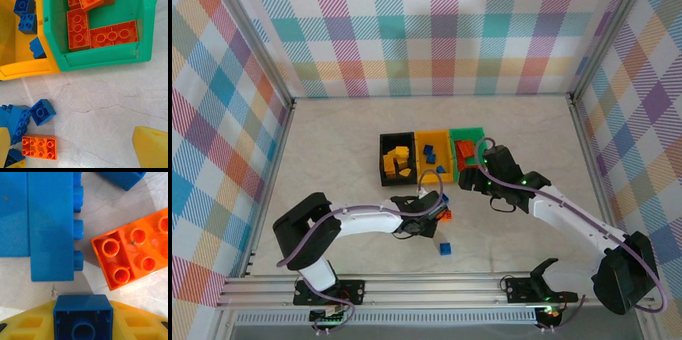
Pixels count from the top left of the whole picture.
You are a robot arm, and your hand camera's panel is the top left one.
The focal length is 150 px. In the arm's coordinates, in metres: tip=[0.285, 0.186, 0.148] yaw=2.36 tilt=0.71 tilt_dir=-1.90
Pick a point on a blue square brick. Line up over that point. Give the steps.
Blue square brick: at (42, 112)
Going straight down, the gripper lands at: (102, 117)
Gap right in the image ≈ -0.096 m
Gap up in the image ≈ 0.007 m
Image right, in the arm's axes = (cos(yaw), sin(yaw)) = (cos(2.36), sin(2.36)) = (-0.710, 0.704)
Image up, in the arm's axes = (-sin(yaw), cos(yaw)) = (-0.704, -0.710)
Move = gap right × image right + gap up × image up = -0.096 × (-0.710, 0.704) + 0.007 × (-0.704, -0.710) = (0.063, -0.073) m
Goal = tip + move = (0.285, 0.186) + (0.063, -0.073) = (0.348, 0.113) m
Length of the move = √(0.063² + (-0.073)²) = 0.096 m
Lined up before the move (within 0.02 m)? 0.096 ≥ 0.02, so no
